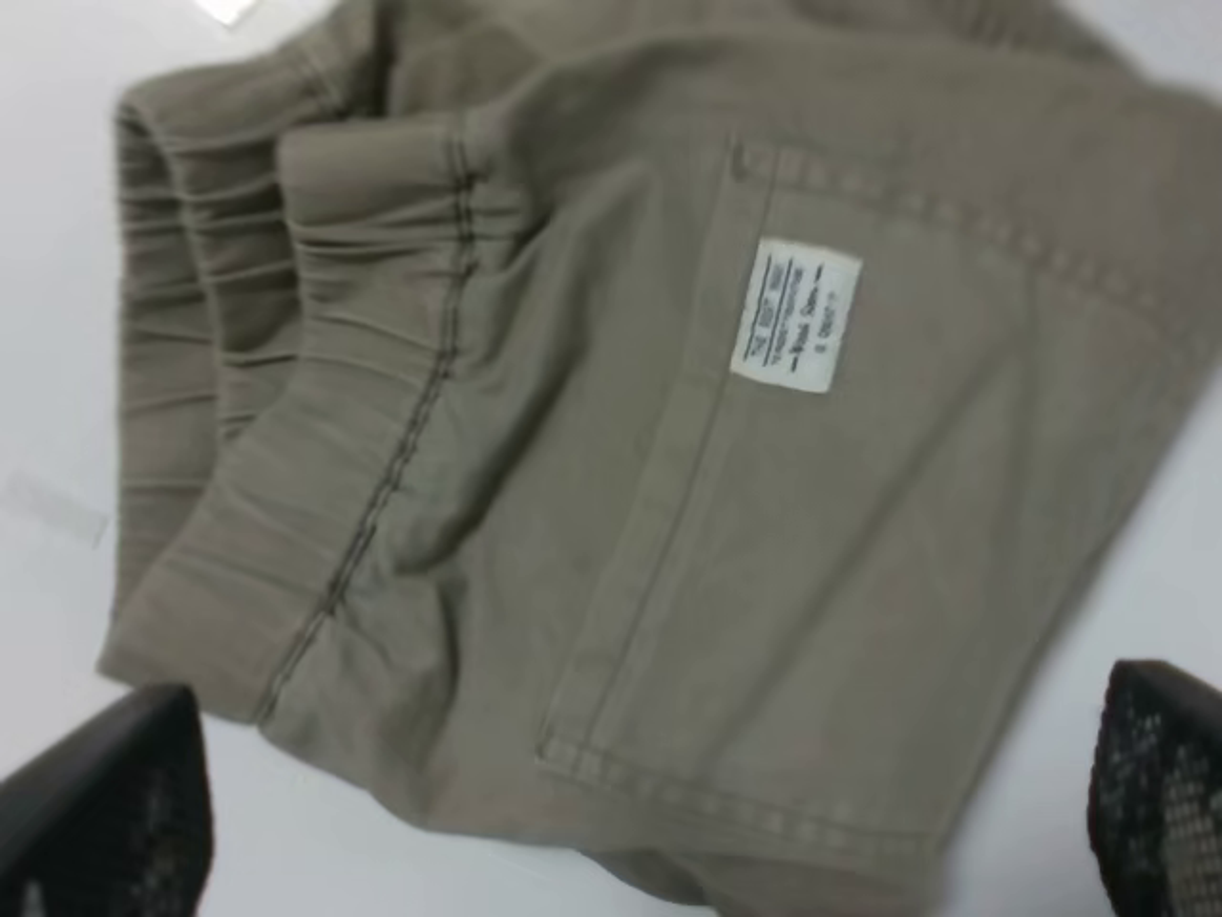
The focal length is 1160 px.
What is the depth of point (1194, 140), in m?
0.346
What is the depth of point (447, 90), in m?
0.320
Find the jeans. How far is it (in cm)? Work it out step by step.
Pixel: (629, 480)
Endpoints: (121, 458), (1159, 458)
Size in pixels = 1159 - 121 = 1038 px
Real size ≈ 30.4 cm
Depth = focal length * real size / size in pixels = 1160 * 30.4 / 1038 = 34.0 cm
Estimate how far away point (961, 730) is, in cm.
33.9
